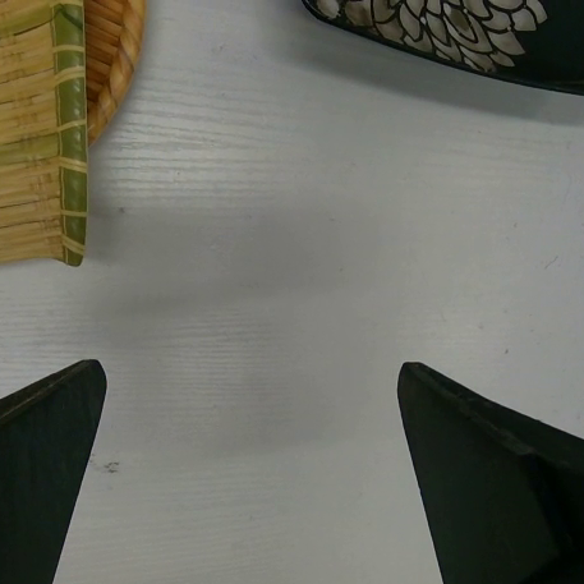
Q1. If the camera wanted to lean toward the round orange-brown plate seen at (115, 58), which way would it lean, right or left?
A1. left

Q2. With sorted(objs, key=lambda o: o.x), would the round orange-brown plate seen at (115, 58) appear before or after a detection at the image's centre column?
A2. before

